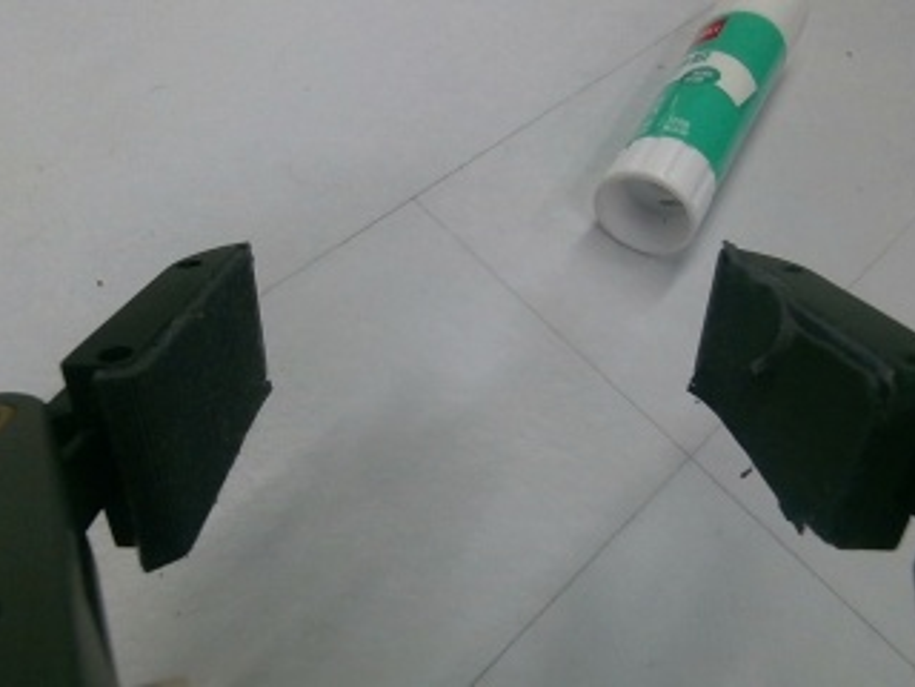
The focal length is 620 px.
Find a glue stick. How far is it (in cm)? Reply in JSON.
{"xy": [690, 130], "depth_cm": 14.5}
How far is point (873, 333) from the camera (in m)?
0.074
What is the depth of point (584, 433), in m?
0.136
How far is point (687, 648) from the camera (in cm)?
11.7
